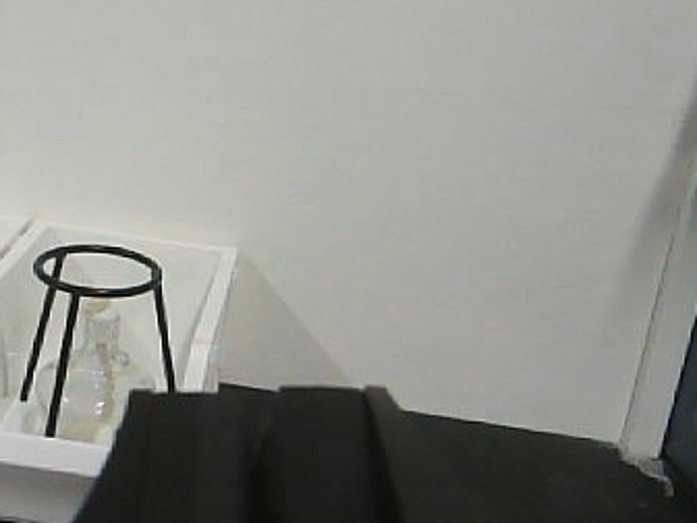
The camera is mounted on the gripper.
Report the depth value at point [355, 453].
Options: 10.4 centimeters | 5.2 centimeters
Answer: 10.4 centimeters
How do point [467, 374] and point [17, 474] compare, which is closer to the camera?
Options: point [467, 374] | point [17, 474]
Answer: point [17, 474]
what depth is point [459, 32] at
Options: 34.8 centimeters | 72.3 centimeters
Answer: 72.3 centimeters
In this image, is point [494, 3] over 180 centimeters away from the camera?
Options: Yes | No
Answer: No
How much distance separates the camera from point [229, 349]?
Options: 80.3 centimeters | 40.6 centimeters | 158.9 centimeters
Answer: 80.3 centimeters
At what distance from the camera does point [123, 245] appear?
Options: 150.5 centimeters | 75.9 centimeters | 298.2 centimeters | 591.1 centimeters
Answer: 75.9 centimeters
